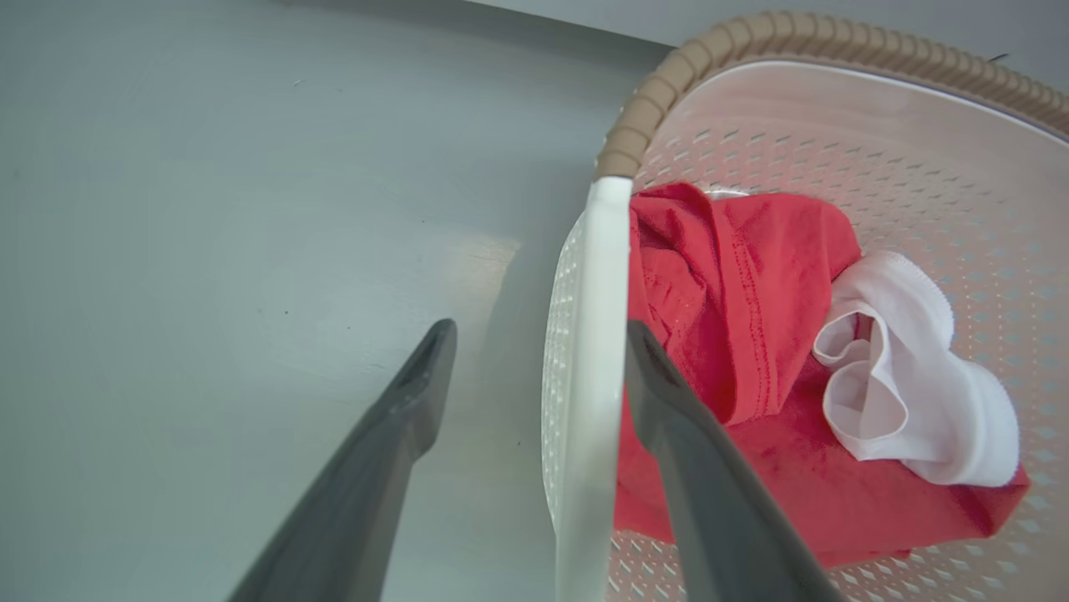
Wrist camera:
The physical length of the white garment @ (919, 408) comes to roughly 10.8 cm.
Of the laundry basket and the red garment @ (740, 257), the camera is farther from the red garment.
The real width of the white garment @ (919, 408) is roughly 6.4 cm.
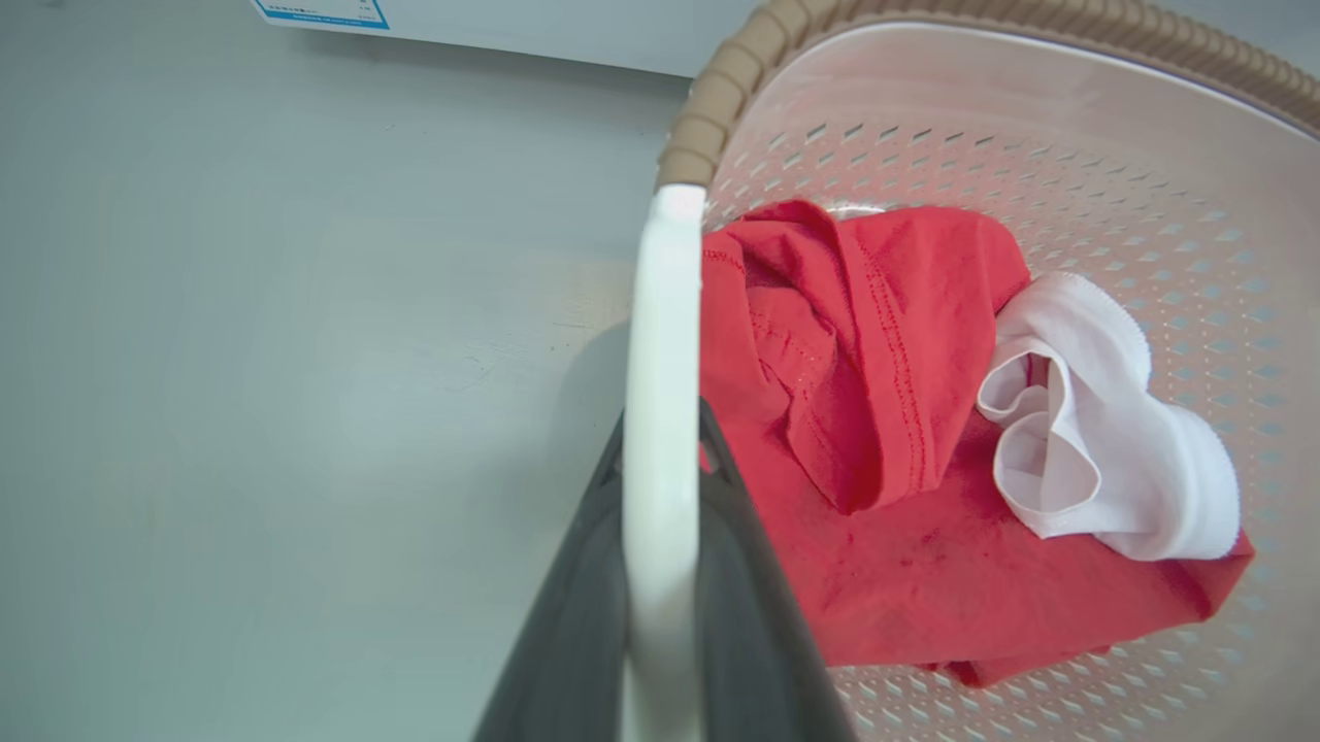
The physical length of the white cloth comes to roughly 10.6 cm.
The real width of the white cloth is roughly 6.0 cm.
